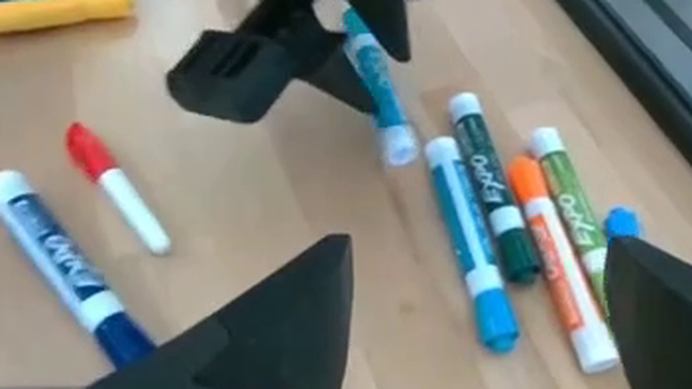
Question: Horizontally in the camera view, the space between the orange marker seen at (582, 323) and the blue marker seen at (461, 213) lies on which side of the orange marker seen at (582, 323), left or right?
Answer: left

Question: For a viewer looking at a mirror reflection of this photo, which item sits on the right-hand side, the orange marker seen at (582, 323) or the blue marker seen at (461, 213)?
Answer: the blue marker

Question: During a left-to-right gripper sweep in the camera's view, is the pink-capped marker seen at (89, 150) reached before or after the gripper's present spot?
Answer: before

